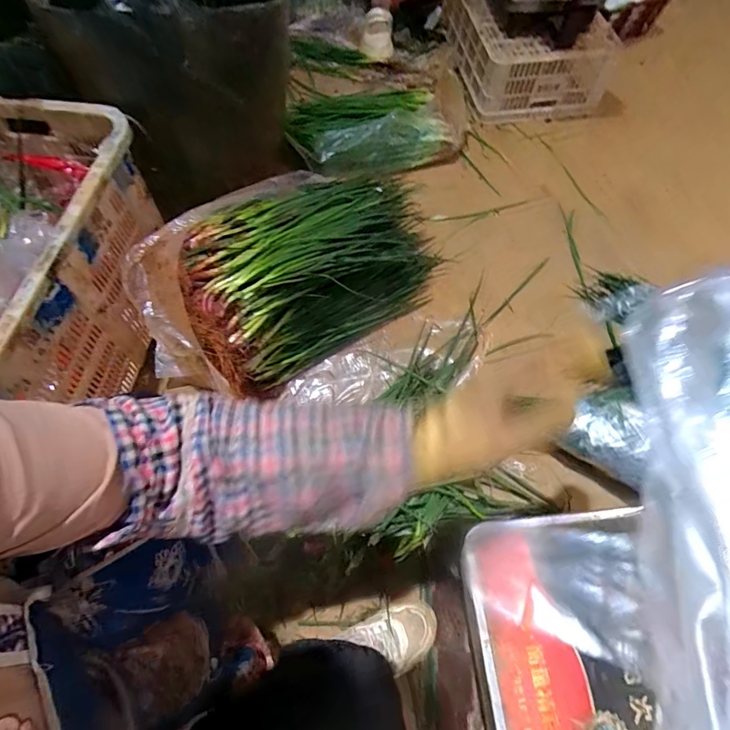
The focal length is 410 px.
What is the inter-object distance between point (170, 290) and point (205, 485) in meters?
0.554

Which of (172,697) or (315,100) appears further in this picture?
(315,100)

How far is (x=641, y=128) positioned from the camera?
1207mm

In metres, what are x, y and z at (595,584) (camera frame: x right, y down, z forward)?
(0.192, 0.183, 0.343)

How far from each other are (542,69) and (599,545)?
1.281 m

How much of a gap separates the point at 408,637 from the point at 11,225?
3.167 feet

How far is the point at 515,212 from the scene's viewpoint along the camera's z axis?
1.123m

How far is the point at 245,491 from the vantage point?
0.297 meters

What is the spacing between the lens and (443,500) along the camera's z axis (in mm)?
769

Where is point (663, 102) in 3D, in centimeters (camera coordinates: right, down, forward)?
(87.3, -76.9, 120.2)

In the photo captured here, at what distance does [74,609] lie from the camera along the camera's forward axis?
36.0 cm

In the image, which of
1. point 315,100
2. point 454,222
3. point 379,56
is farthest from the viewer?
point 379,56

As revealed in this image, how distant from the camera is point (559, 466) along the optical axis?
806 mm

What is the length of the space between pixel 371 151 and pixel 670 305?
1.001 m

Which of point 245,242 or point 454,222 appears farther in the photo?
point 454,222

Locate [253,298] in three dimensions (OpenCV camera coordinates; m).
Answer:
(-0.188, -0.113, 0.693)

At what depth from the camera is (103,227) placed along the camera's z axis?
0.720m

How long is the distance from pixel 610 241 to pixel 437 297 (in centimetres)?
54.1

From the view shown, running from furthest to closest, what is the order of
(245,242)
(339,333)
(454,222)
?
(454,222) > (339,333) > (245,242)

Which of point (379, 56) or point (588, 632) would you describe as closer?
point (588, 632)

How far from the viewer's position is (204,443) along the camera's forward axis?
28.9cm

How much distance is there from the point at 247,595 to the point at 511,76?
140.2 centimetres

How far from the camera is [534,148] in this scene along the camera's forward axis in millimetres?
1186
